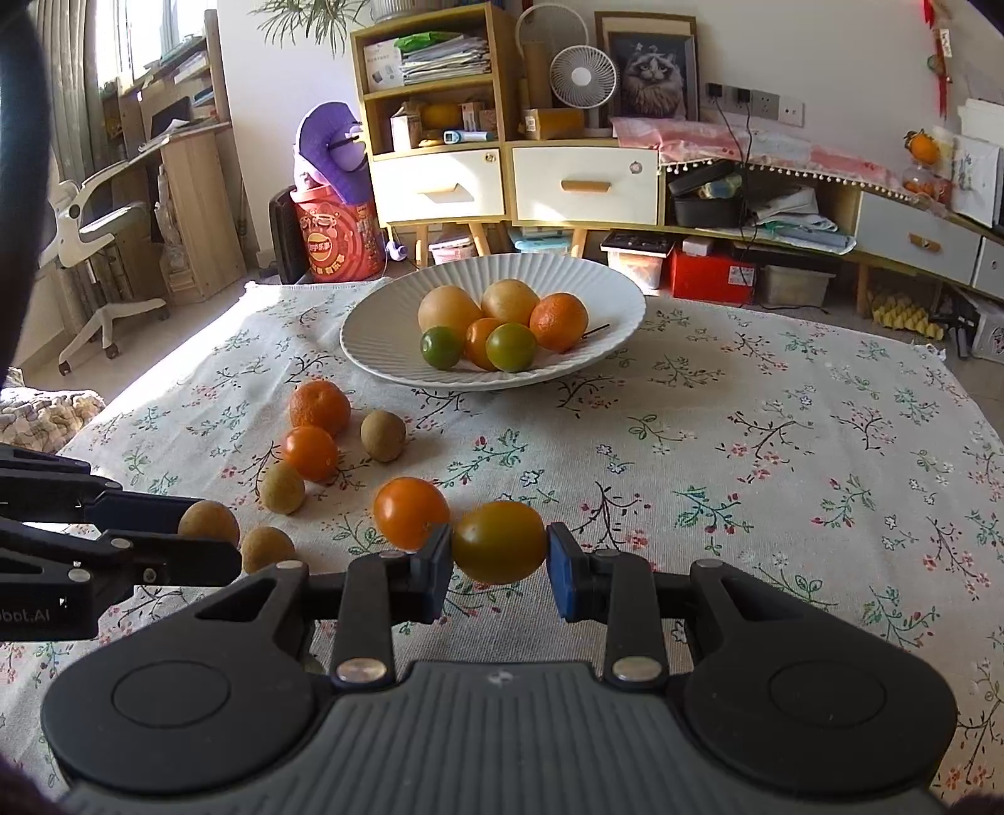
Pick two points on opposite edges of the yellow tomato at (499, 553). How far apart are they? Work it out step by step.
True size: about 2.6 cm
Endpoints: (493, 502), (504, 584)
Apparent size = sqrt((504 - 493)^2 + (584 - 502)^2) = 83 px
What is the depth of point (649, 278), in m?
1.142
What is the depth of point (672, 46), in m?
0.886
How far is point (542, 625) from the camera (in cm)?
16.4
